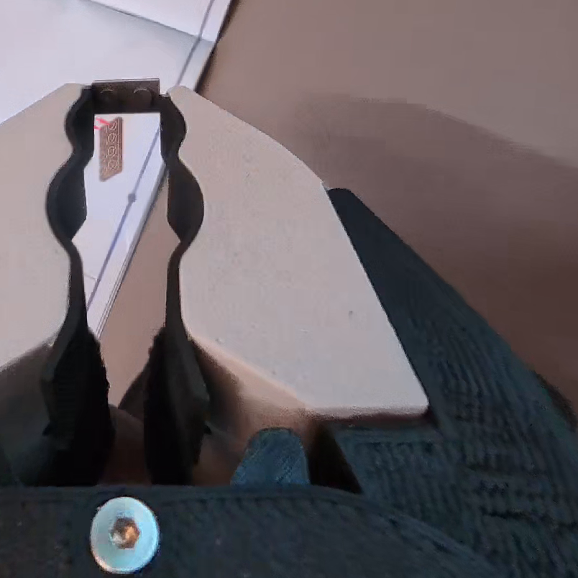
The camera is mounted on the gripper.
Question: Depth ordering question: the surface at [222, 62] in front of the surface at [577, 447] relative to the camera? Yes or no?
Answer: No

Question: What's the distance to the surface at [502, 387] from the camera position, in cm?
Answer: 7.9 centimeters

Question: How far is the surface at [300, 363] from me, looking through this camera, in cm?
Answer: 7.5 centimeters

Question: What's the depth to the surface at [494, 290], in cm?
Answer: 22.6 centimeters

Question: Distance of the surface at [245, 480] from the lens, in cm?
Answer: 6.4 centimeters

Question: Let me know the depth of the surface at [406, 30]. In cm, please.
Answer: 21.5 centimeters

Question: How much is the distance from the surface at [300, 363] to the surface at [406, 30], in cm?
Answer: 17.8 centimeters

